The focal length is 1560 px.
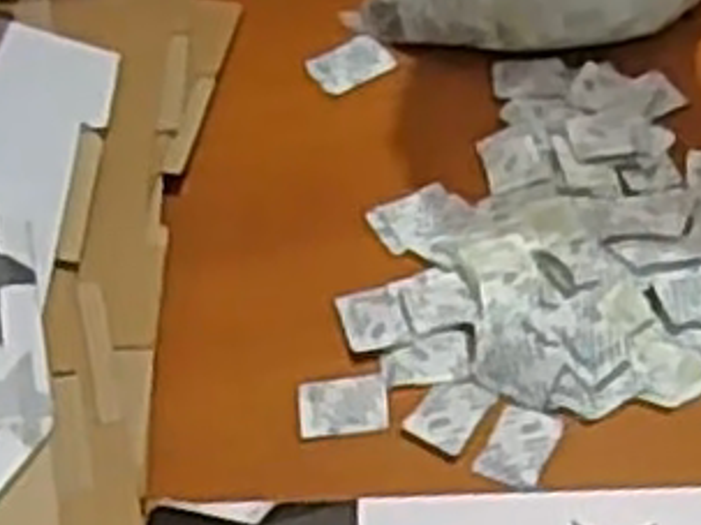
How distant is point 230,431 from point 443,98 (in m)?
0.23

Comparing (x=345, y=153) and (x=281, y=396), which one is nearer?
(x=281, y=396)

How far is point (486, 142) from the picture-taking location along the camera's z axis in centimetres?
80.1

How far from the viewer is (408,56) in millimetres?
846

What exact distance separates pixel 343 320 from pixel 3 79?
20.3cm

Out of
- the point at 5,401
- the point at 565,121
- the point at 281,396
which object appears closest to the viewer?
the point at 5,401

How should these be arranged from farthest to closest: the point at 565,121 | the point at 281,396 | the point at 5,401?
the point at 565,121, the point at 281,396, the point at 5,401

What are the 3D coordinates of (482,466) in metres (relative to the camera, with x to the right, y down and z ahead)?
(0.058, 0.089, 0.679)

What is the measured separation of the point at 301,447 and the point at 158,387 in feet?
0.23

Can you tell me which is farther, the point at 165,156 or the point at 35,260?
the point at 165,156

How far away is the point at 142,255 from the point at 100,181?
0.149ft

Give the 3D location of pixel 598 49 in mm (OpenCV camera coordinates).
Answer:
(132, -114, 831)

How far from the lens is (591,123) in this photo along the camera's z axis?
0.78 metres

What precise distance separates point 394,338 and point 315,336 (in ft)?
0.12

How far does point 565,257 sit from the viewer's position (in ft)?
2.39

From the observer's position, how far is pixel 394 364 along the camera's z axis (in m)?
0.72

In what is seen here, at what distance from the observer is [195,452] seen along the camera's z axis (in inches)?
26.92

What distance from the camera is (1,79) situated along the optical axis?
77.3 centimetres

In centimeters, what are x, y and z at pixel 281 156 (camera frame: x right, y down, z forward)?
(-3.5, -5.4, 80.6)

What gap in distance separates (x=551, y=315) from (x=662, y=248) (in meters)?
0.07

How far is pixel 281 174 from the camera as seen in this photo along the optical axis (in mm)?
798

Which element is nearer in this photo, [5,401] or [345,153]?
[5,401]

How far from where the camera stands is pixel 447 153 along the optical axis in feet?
2.64
